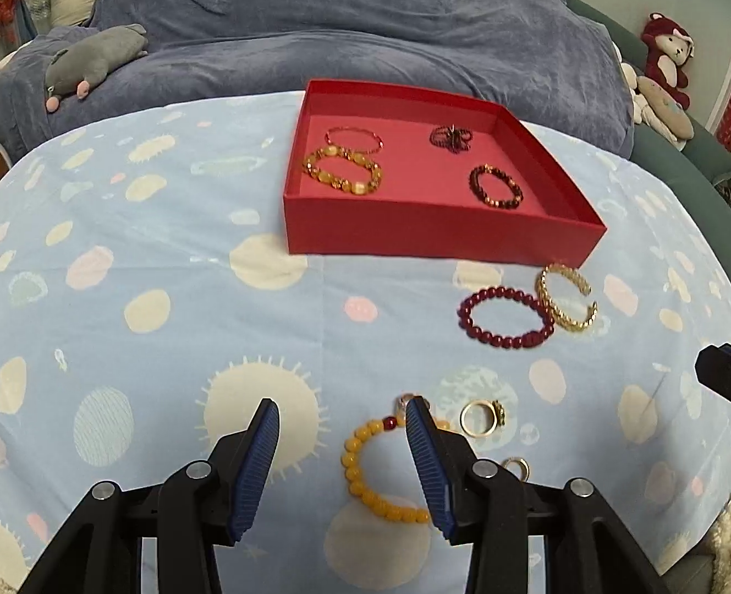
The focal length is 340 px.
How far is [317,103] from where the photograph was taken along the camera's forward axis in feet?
1.143

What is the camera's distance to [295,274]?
214 mm

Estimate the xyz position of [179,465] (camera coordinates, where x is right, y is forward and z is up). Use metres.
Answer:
(-0.092, 0.135, -0.083)

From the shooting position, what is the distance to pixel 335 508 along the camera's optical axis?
135mm

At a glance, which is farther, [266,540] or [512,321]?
[512,321]

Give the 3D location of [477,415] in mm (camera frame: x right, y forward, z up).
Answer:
(63, 171, -64)

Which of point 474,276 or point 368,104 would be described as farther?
point 368,104

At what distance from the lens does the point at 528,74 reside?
847 millimetres

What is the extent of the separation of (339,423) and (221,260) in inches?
5.29

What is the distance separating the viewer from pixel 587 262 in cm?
26.3

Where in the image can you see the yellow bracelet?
(368, 482)

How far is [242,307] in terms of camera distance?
7.67 inches

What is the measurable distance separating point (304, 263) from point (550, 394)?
0.591ft

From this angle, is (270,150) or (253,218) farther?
(270,150)

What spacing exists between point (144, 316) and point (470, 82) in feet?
3.140

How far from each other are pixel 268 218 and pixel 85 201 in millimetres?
210

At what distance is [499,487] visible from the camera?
0.222ft

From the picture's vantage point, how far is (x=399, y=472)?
149 millimetres
